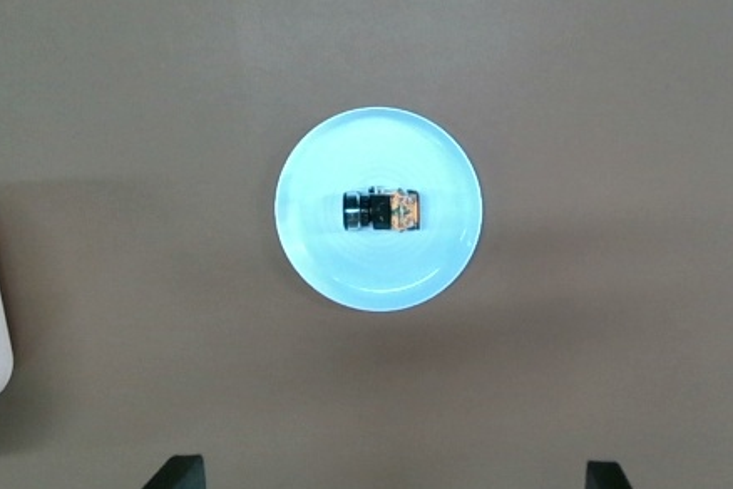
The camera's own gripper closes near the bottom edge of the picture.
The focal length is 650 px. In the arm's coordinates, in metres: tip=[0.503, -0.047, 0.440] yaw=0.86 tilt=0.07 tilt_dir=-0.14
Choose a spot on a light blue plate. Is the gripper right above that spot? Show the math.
Light blue plate: at (367, 270)
Spot straight below the gripper: (410, 226)
Error right in the image ≈ -0.041 m
Error up in the image ≈ -0.042 m
Image right, in the arm's axes = (cos(yaw), sin(yaw)) = (cos(0.86), sin(0.86)) = (0.652, 0.758)
Image up, in the arm's axes = (-sin(yaw), cos(yaw)) = (-0.758, 0.652)
Move = error right × image right + error up × image up = -0.041 × (0.652, 0.758) + (-0.042) × (-0.758, 0.652) = (0.005, -0.058) m
New position = tip + move = (0.503, -0.047) + (0.005, -0.058) = (0.508, -0.105) m
Distance to move = √(0.005² + (-0.058)²) = 0.058 m
Lined up (within 0.02 m)? 0.058 ≥ 0.02, so no
